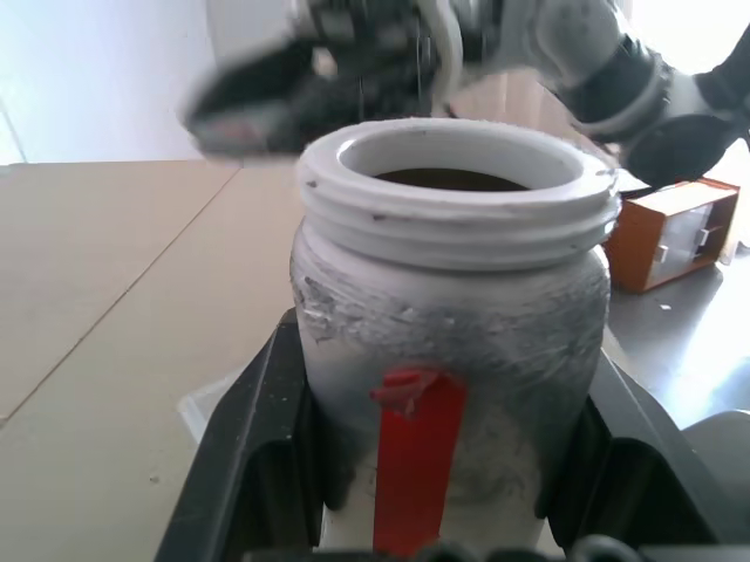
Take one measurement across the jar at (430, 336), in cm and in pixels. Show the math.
Real span ~ 4.0 cm
Opposite edges: (300, 327), (598, 348)
Apparent span = sqrt((598 - 300)**2 + (348 - 327)**2) = 299 px
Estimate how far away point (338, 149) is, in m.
0.061
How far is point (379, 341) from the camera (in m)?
0.056
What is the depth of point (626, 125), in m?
0.282
